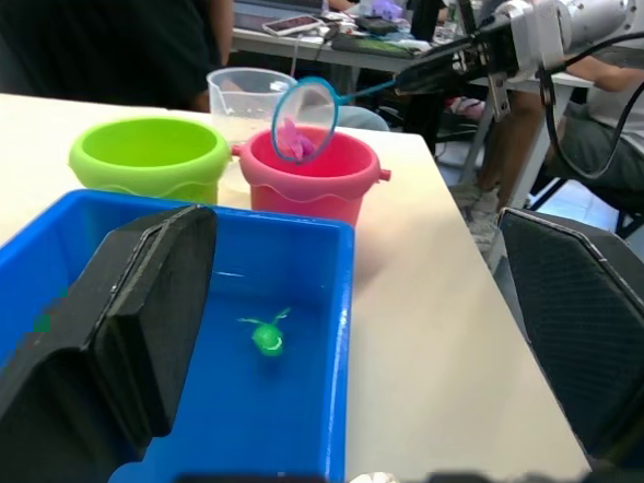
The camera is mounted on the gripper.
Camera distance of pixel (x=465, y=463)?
23 centimeters
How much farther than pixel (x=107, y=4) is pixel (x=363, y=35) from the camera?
46 centimeters
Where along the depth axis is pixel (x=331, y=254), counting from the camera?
30 centimeters
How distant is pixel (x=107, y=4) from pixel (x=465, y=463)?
96 centimeters
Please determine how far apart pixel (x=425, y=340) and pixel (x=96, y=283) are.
27 centimeters
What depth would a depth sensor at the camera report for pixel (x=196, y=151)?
39 centimeters
